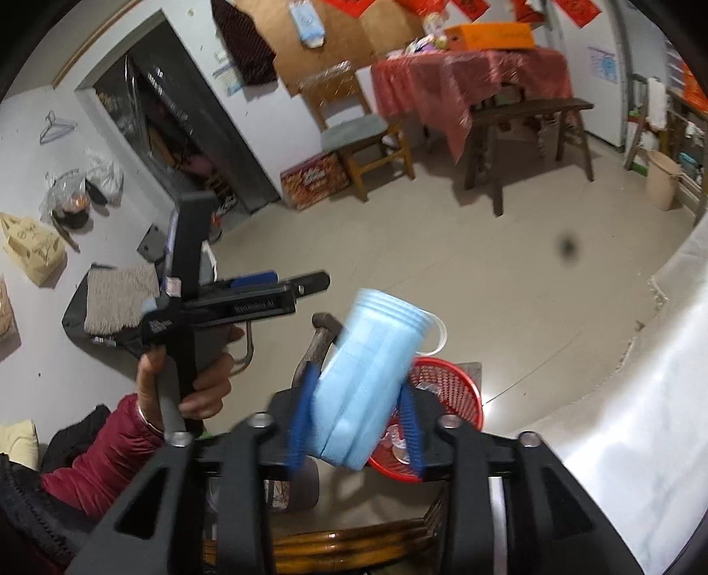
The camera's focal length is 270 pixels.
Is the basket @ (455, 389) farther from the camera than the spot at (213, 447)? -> yes
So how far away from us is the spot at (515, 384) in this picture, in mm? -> Approximately 730 millimeters.
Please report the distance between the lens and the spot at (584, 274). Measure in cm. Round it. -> Somewhere near 82 centimeters.
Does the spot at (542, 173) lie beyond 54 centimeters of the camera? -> yes
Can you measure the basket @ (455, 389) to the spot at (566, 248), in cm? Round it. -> Looks like 93 centimeters.
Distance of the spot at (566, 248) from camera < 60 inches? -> yes
